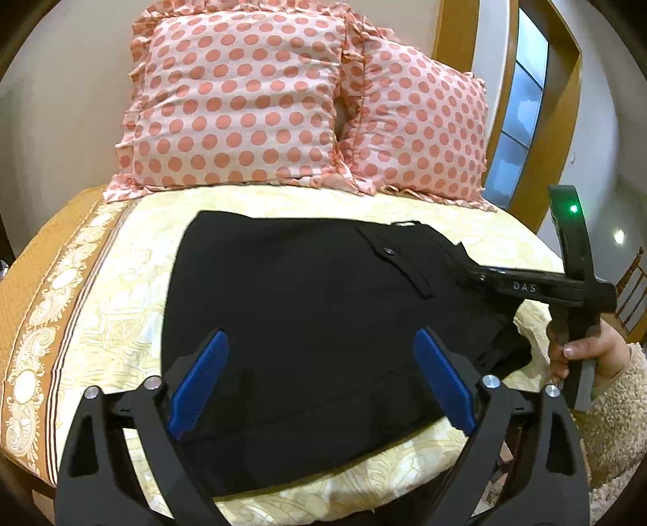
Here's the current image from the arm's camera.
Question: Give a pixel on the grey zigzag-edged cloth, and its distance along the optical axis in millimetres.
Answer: grey zigzag-edged cloth not visible

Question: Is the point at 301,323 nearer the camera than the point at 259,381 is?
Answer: no

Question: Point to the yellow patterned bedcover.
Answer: 134,283

